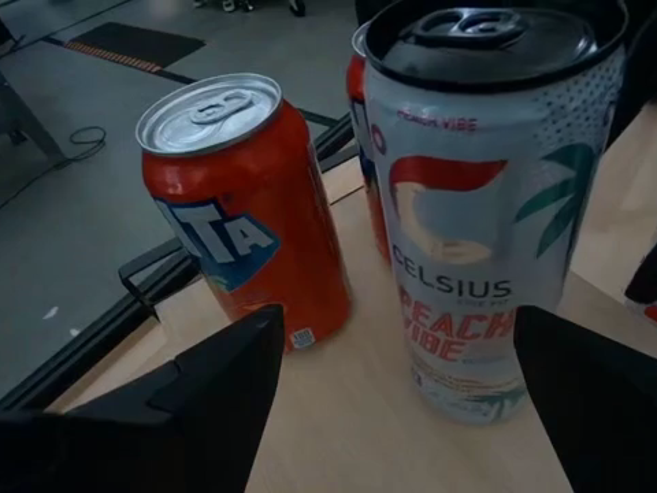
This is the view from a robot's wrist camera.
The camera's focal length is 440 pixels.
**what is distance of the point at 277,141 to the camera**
The depth is 16 centimetres.

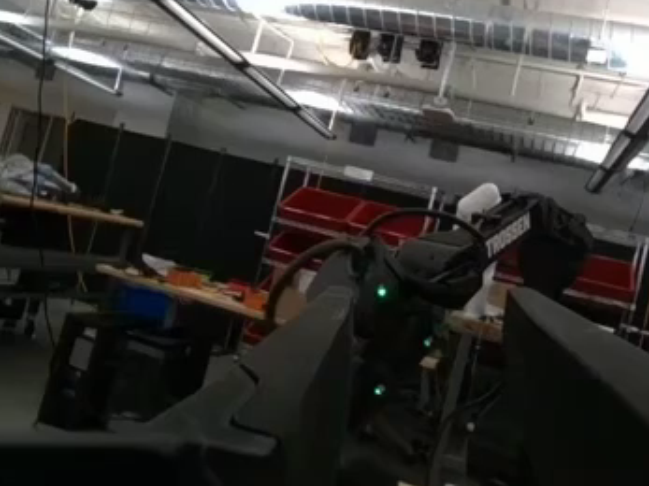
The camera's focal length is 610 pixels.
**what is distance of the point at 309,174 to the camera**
The depth is 487 centimetres.

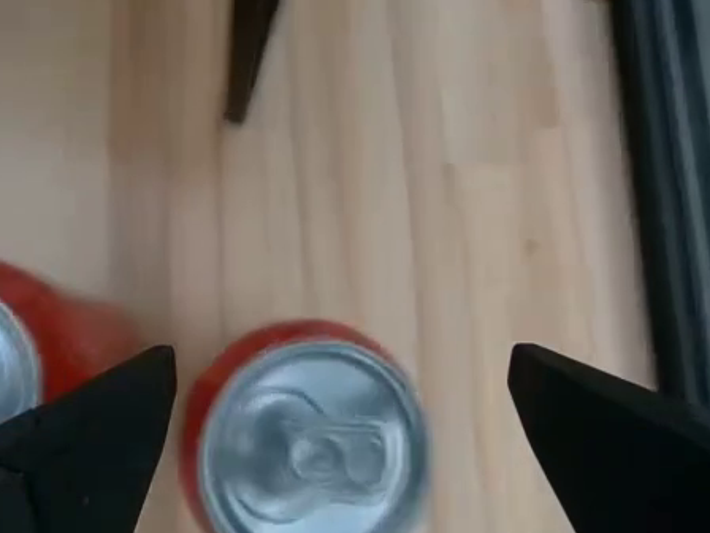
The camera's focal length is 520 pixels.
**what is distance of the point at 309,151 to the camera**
The depth is 26 centimetres.

